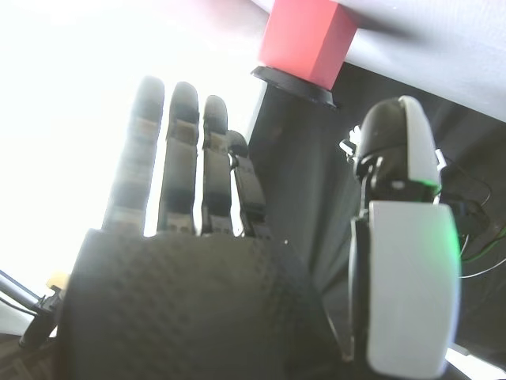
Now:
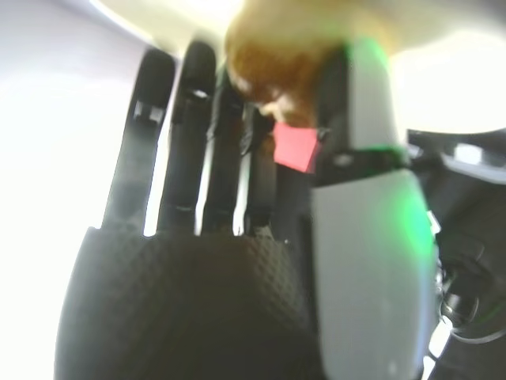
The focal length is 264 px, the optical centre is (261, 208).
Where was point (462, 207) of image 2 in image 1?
[474, 151]
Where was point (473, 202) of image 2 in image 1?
[486, 146]
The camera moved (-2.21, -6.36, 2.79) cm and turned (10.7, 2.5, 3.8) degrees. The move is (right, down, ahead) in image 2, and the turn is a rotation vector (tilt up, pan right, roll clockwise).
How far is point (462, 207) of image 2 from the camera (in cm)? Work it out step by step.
Same point in image 1: (474, 151)
Lens distortion: too large to triangulate
Estimated depth ≈ 87.9 cm
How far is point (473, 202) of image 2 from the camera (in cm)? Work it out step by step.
Same point in image 1: (486, 146)
Lens distortion: too large to triangulate
Estimated depth ≈ 85.7 cm
